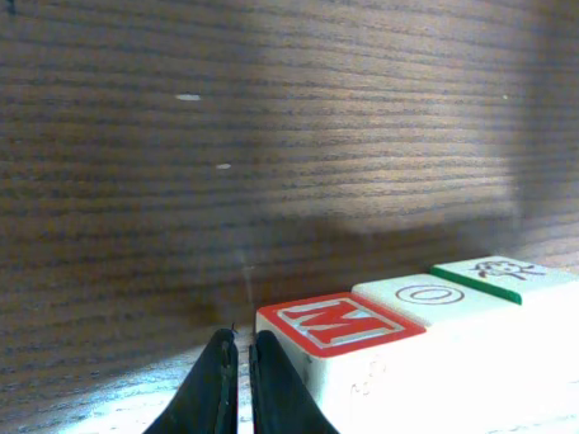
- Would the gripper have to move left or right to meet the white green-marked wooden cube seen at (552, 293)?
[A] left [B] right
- [B]
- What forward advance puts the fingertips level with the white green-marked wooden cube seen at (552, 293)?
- 0.6 in
